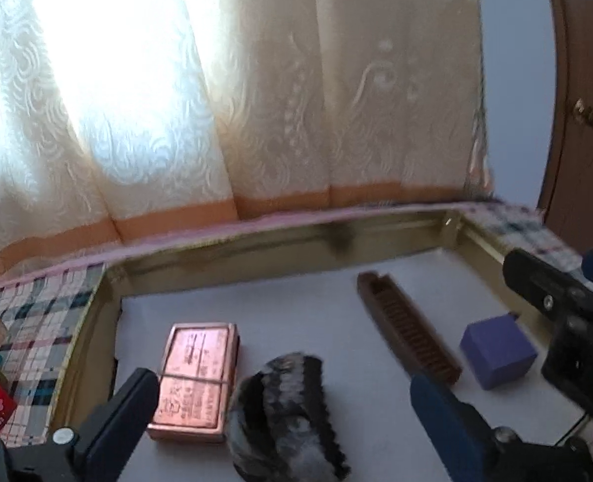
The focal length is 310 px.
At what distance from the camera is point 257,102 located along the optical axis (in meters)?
0.277

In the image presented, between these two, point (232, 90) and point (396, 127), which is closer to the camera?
point (232, 90)

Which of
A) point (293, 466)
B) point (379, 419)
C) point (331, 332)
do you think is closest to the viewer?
point (293, 466)

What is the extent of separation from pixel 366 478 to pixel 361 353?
3.04 inches

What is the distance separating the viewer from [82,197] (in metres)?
0.271

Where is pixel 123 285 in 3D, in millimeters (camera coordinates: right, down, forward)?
(-125, 29, 192)

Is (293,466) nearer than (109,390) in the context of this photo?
Yes

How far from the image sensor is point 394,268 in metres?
0.239

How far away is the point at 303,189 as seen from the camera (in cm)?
33.7

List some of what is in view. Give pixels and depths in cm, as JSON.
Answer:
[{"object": "copper box", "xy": [196, 379], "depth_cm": 13.9}, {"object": "blue-purple box", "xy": [498, 349], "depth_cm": 13.8}, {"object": "gold-rimmed tray", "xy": [293, 243], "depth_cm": 22.7}, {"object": "brown comb", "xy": [406, 330], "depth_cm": 16.6}]

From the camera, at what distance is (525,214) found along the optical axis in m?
0.359

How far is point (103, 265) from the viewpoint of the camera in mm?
277

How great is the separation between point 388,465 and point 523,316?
0.149 metres

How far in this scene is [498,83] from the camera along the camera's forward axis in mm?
365

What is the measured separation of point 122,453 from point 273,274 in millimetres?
179

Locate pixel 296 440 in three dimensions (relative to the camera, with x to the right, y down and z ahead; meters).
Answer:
(0.001, 0.077, 0.099)

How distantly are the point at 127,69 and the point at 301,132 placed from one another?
0.184 metres

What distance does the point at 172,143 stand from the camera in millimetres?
269
